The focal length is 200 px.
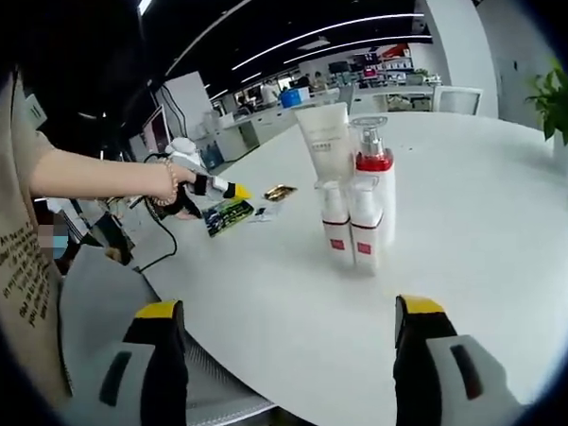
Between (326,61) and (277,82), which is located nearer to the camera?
(326,61)

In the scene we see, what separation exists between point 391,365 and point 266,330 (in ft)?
0.468

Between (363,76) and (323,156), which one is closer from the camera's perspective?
(323,156)

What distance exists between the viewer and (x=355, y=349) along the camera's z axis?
15.0 centimetres

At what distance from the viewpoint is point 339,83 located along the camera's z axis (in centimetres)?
427.8

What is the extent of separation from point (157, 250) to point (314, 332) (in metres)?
0.460

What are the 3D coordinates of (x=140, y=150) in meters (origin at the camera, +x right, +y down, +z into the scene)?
(-3.490, -1.506, 3.722)

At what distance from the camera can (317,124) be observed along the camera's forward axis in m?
0.197

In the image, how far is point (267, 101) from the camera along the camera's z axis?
410.8cm

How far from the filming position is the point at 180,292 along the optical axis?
11.68 inches

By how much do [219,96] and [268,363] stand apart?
5.936m

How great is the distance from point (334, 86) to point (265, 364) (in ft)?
18.678

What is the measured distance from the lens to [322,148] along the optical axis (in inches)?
8.26

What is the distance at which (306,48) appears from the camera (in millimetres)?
3938

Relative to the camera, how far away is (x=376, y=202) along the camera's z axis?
16.6 centimetres

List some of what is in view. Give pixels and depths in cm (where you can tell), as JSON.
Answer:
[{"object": "pack", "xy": [228, 215], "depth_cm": 45.8}, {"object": "potted plant", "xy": [565, 110]}, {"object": "grey chair", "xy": [130, 298], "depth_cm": 24.8}, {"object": "white tube", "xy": [324, 138], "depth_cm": 20.2}, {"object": "red collar", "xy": [374, 162], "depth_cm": 17.5}]

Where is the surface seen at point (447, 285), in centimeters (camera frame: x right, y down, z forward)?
(18.4, 8.3, 15.6)

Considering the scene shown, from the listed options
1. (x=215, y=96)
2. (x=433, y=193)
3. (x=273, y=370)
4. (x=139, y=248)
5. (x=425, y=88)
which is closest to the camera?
(x=273, y=370)
